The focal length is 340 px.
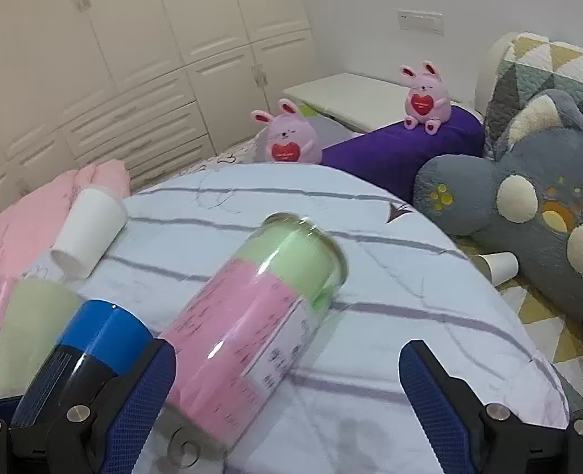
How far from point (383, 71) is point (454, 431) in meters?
1.588

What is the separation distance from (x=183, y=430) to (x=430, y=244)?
0.707ft

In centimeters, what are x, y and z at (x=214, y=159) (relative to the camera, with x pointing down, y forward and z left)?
(-35.9, 151.7, 35.6)

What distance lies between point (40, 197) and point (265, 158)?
1095mm

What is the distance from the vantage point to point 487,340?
17.2 cm

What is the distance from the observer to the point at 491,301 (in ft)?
0.650

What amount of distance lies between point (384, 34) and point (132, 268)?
1.412 metres

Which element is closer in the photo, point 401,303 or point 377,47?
point 401,303

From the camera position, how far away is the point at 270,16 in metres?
1.649

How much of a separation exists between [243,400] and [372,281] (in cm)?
12.4

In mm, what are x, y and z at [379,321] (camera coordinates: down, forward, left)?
(52, 201, -55)

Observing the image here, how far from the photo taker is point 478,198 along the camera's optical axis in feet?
1.940

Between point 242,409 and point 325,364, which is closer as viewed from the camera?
point 242,409

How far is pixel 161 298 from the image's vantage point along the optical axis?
265 millimetres

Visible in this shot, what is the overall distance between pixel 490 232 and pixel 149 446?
663mm

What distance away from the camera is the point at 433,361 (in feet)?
0.304

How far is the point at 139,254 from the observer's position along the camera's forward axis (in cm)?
32.2

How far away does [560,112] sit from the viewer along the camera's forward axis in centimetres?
45.3

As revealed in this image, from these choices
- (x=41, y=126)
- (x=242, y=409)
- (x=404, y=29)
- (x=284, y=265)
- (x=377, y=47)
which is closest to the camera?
(x=242, y=409)

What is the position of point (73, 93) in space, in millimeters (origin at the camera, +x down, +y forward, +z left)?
(-798, 1441, 1167)

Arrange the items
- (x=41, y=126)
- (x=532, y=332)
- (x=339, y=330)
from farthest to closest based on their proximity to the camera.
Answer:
(x=41, y=126) > (x=532, y=332) > (x=339, y=330)

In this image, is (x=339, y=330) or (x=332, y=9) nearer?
(x=339, y=330)

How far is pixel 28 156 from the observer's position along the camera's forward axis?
4.842ft
